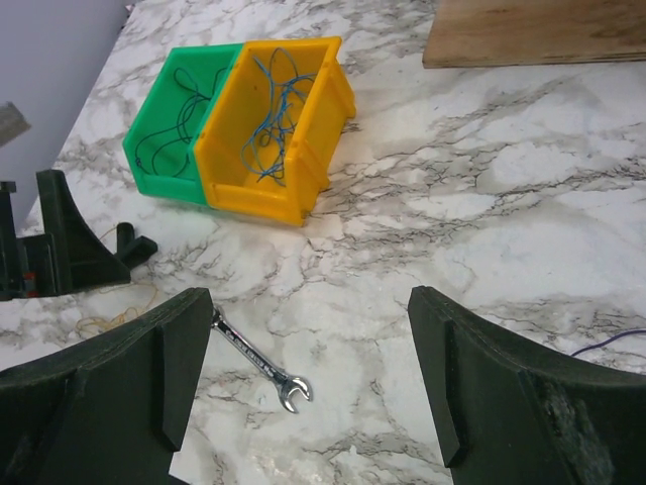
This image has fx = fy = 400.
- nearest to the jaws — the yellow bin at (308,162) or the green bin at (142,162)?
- the yellow bin
